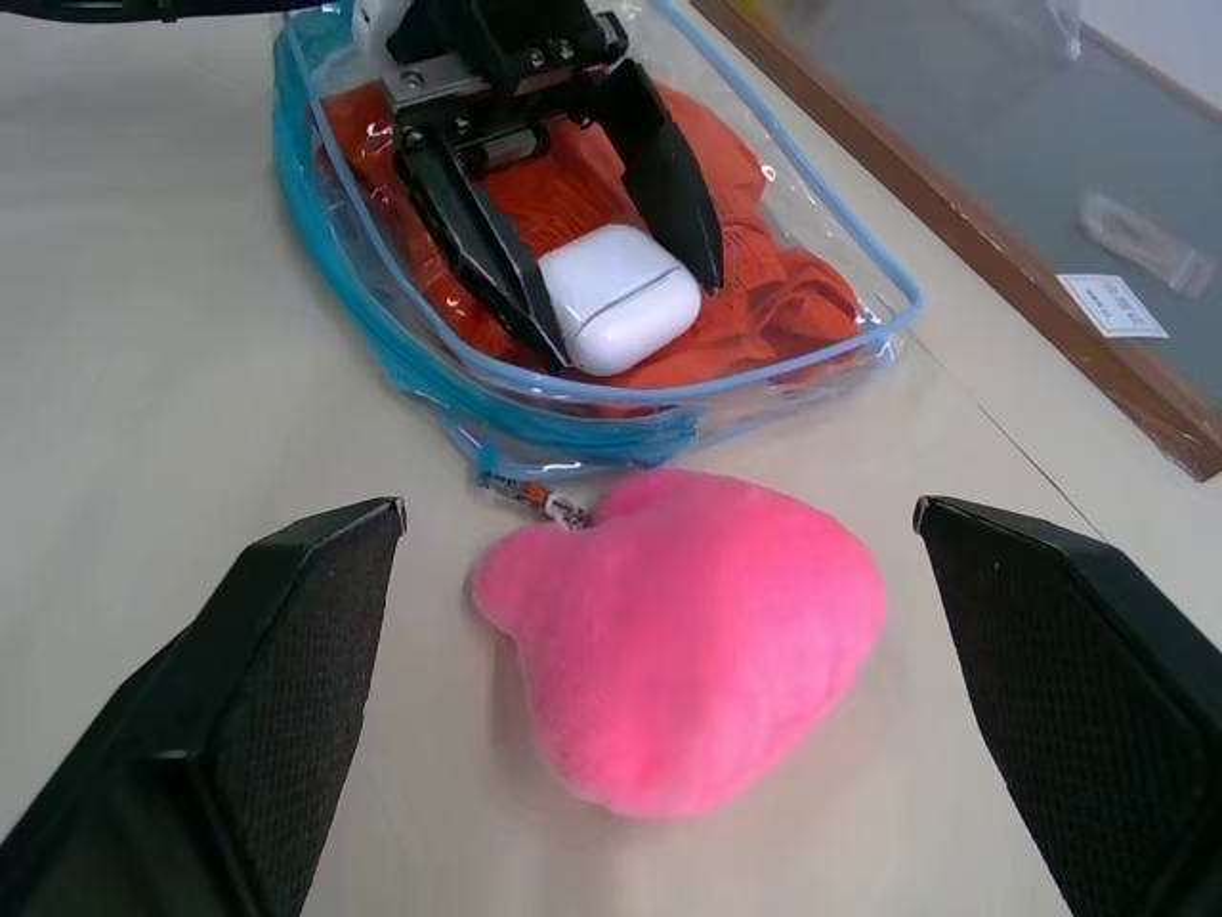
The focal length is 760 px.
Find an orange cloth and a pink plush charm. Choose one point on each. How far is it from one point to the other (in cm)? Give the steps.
Orange cloth: at (783, 306), depth ~ 26.9 cm
Pink plush charm: at (690, 631), depth ~ 15.5 cm
Difference in the image plane ~ 10.1 cm
Depth difference = 26.9 - 15.5 = 11.4 cm
Distance = sqrt(difference in the image plane**2 + depth difference**2) = sqrt(10.1**2 + 11.4**2) = 15.2 cm
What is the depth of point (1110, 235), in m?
0.394
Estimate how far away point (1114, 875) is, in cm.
6.3
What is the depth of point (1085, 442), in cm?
31.0
